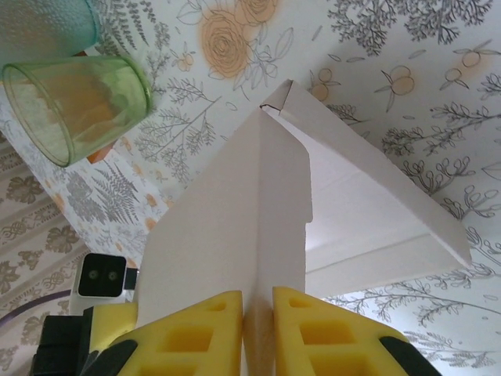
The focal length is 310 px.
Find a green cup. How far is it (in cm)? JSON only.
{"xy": [73, 103], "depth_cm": 22.2}
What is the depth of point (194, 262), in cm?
14.4
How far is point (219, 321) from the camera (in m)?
0.070
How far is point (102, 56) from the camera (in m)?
0.262
